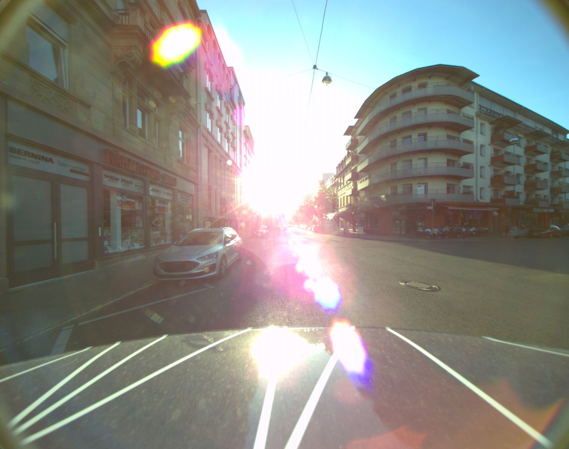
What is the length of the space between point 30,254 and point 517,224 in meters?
48.2

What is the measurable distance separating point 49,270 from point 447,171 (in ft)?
95.0

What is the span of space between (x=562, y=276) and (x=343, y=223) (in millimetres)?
39821

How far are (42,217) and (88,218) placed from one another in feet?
4.04

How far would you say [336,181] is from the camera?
4922cm

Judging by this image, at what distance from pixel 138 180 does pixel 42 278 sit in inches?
189

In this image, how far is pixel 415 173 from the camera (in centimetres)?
2154

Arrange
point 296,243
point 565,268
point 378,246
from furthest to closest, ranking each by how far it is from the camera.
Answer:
point 296,243, point 378,246, point 565,268

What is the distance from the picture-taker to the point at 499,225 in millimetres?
28204

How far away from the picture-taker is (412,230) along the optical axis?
26.7 meters

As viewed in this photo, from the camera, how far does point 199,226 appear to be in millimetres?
14712

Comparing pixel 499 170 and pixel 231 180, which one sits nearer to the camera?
pixel 231 180

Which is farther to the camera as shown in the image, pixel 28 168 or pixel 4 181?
pixel 28 168

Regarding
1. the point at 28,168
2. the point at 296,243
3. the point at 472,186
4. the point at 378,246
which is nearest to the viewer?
the point at 28,168

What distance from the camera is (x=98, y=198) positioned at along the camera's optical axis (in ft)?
22.1

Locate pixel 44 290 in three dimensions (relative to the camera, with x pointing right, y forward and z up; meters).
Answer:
(-6.17, 5.12, -1.63)

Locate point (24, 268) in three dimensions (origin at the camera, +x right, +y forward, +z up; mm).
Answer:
(-6387, 4883, -1032)

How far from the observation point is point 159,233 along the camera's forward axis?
10.8 m

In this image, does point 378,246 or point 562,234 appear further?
point 562,234

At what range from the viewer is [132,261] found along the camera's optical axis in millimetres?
8226

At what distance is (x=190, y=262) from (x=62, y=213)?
14.1 ft

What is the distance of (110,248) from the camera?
7751 millimetres

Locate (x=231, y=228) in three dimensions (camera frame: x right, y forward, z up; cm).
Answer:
(-657, 2418, -24)
